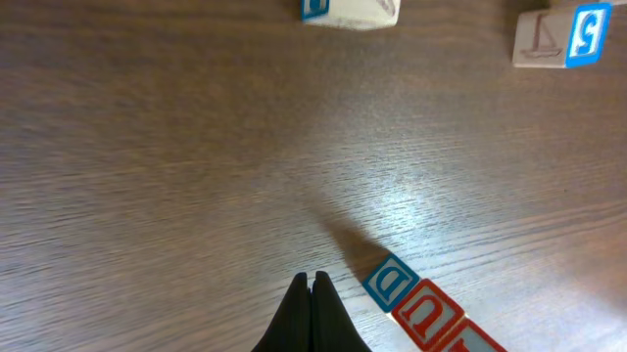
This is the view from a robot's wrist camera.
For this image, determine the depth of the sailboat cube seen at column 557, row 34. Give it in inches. About 6.7 inches from the camera.
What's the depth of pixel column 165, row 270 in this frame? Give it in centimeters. I'd estimate 15.4 centimeters.
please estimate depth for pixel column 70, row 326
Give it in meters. Looks like 0.145 meters.
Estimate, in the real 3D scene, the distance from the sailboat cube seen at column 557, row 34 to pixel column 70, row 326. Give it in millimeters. My estimate is 287 millimeters.
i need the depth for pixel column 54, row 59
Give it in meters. It's about 0.112 meters away.
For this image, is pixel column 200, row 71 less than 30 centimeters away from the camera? Yes.
